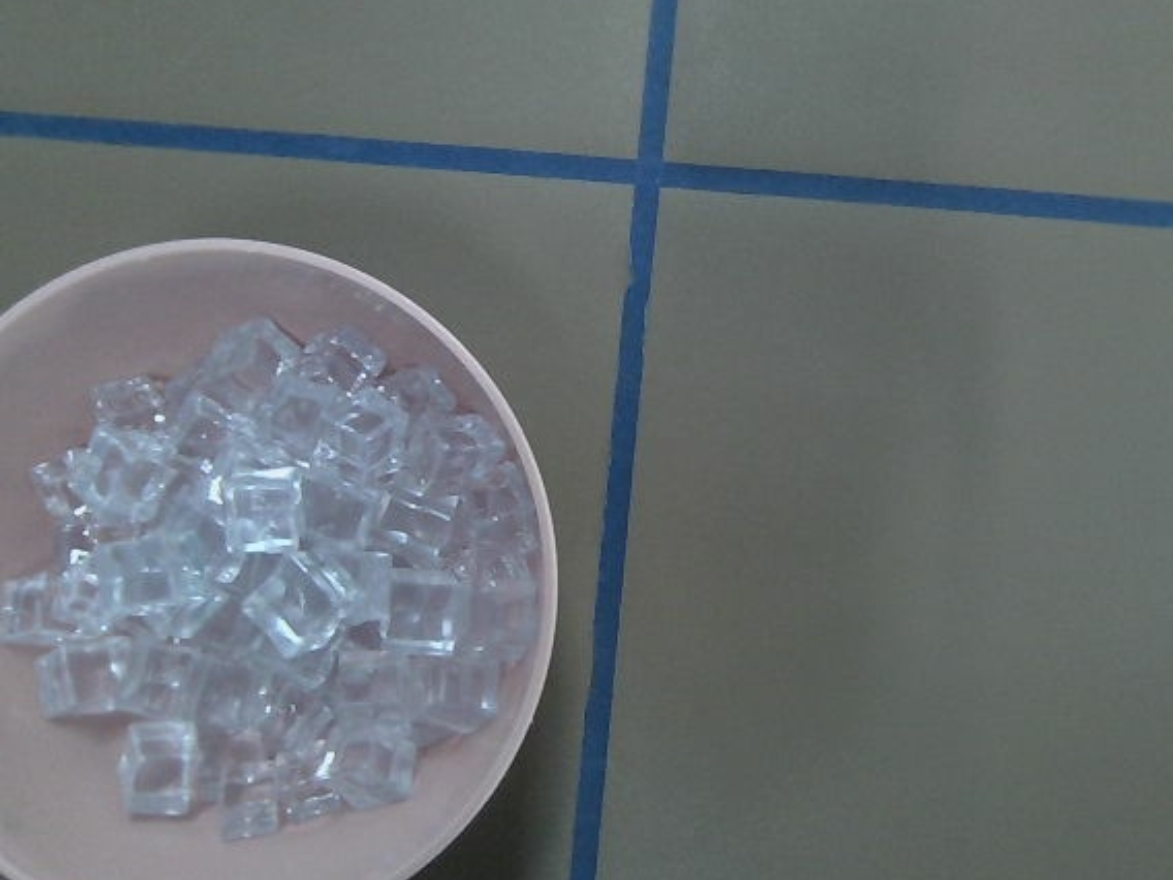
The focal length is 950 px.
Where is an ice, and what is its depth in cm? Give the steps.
Position in the image: (162, 759)
Edges: (160, 721), (160, 814)
Size in pixels = 814 - 721 = 93 px
Physical size ≈ 3.0 cm
Distance = focal length · physical size / size in pixels = 950 · 3.0 / 93 = 30.6 cm
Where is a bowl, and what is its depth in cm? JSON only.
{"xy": [135, 310], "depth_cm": 30.5}
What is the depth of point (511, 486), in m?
0.317
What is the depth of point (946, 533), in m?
0.370
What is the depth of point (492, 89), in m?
0.381
